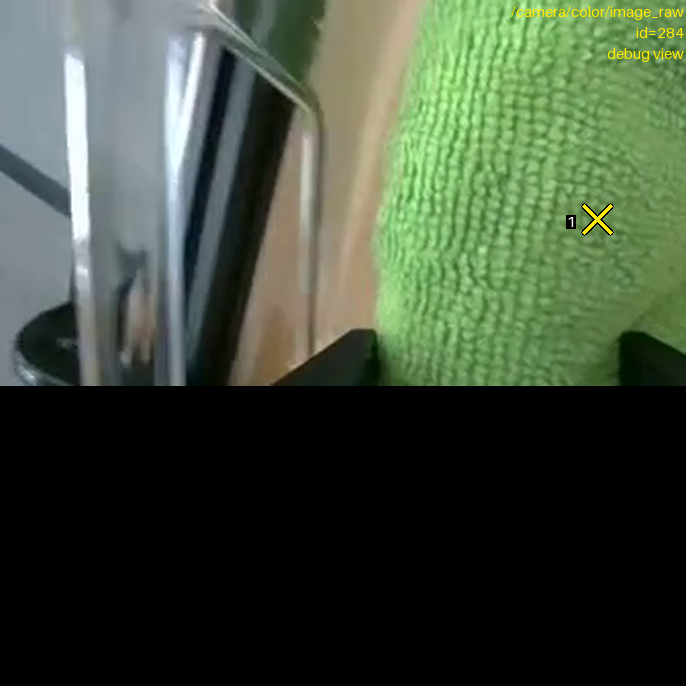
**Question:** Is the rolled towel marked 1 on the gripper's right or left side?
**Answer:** right

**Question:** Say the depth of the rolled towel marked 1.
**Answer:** ~9.0cm

